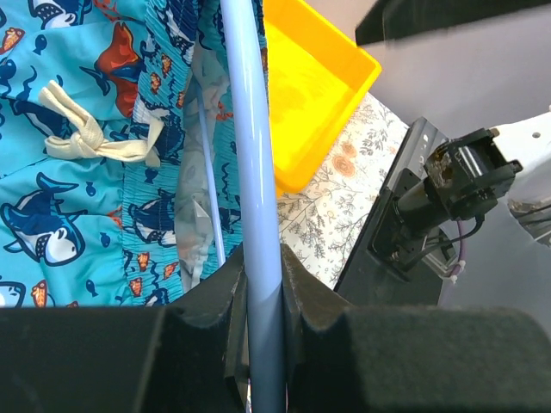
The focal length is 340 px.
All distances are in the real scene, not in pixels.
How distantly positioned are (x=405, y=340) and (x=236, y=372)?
0.053 meters

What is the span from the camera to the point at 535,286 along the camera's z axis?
55.3 centimetres

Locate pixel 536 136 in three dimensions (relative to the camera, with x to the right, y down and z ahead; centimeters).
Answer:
(28.5, -7.8, 35.4)

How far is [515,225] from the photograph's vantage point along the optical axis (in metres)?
0.630

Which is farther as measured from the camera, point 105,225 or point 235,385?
point 105,225

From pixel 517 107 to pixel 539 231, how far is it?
0.243 meters

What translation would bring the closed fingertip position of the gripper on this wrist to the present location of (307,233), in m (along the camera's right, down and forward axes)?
(0.046, 0.010, 0.240)

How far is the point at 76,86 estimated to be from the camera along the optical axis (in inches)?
9.53

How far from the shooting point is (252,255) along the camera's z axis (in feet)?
0.328

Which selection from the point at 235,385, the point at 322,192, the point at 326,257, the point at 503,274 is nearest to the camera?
the point at 235,385

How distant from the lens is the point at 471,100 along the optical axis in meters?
0.615

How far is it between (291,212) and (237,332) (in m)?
0.320

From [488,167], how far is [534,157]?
42mm

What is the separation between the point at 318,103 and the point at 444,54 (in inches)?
10.26

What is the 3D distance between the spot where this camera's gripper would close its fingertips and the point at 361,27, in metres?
0.172

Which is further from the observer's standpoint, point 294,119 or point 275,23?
point 275,23

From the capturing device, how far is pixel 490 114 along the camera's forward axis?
0.615m

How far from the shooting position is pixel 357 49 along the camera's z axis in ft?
1.843

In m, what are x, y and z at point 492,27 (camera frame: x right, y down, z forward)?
(0.359, -0.291, 0.534)

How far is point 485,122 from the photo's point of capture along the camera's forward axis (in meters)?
0.628

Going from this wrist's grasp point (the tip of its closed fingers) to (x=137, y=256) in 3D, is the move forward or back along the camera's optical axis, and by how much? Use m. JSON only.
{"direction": "forward", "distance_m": 0.108}

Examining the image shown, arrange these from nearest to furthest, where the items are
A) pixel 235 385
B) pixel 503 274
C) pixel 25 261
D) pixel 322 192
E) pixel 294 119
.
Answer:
pixel 235 385
pixel 25 261
pixel 322 192
pixel 294 119
pixel 503 274

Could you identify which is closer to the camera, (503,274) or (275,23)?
(503,274)

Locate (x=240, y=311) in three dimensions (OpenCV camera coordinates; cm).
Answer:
(-0.7, 2.6, 8.6)

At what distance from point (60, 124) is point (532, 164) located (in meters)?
0.440

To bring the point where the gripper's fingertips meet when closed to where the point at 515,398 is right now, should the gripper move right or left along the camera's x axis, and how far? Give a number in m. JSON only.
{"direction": "right", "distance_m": 0.022}

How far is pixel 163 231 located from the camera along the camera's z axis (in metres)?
0.263
